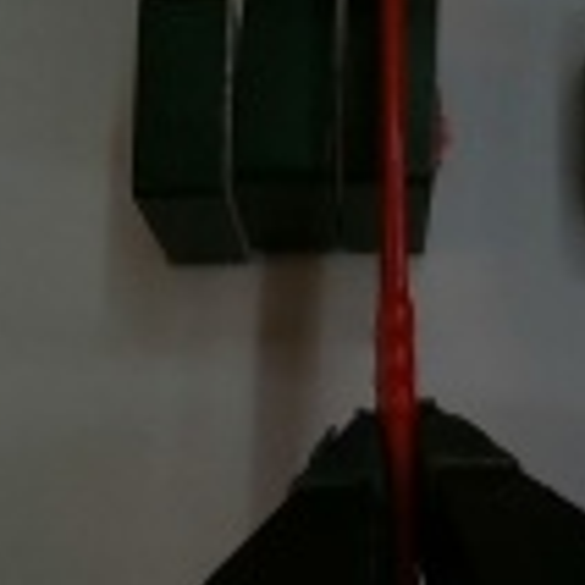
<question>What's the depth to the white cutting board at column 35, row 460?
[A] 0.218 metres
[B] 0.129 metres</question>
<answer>[A]</answer>
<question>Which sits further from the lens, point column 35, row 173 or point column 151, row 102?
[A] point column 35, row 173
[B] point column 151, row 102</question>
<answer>[A]</answer>
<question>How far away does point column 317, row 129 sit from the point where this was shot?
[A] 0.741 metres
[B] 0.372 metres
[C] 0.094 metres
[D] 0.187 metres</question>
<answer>[D]</answer>
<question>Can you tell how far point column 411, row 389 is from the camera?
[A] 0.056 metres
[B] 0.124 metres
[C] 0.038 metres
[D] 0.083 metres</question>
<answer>[B]</answer>
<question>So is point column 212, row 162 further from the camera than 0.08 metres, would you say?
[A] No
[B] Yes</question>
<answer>[B]</answer>
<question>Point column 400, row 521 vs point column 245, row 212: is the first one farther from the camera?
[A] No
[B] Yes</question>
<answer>[A]</answer>
